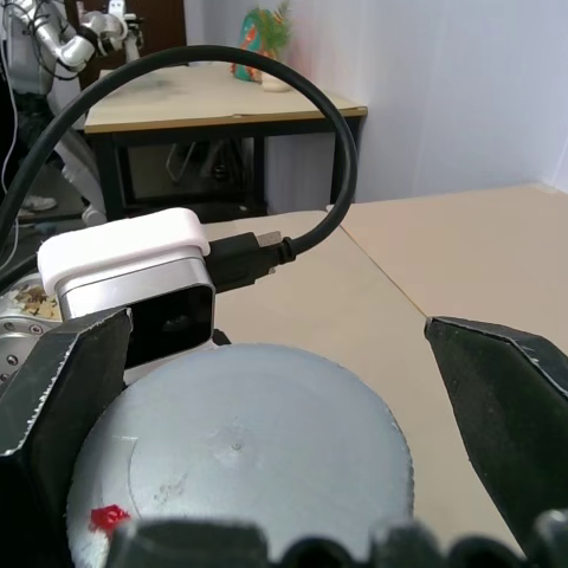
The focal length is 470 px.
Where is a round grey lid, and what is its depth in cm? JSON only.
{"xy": [266, 437], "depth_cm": 7.0}
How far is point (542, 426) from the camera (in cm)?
6.7
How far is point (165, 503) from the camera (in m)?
0.065
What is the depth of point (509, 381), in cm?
7.3
